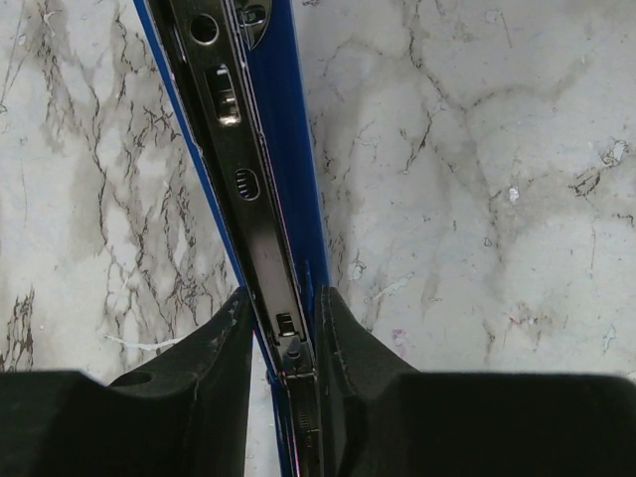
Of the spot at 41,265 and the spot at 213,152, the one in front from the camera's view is the spot at 213,152.
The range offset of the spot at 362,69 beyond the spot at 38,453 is 17.1 cm.
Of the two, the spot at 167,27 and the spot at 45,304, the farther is the spot at 45,304.
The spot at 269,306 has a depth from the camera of 12.9 cm.
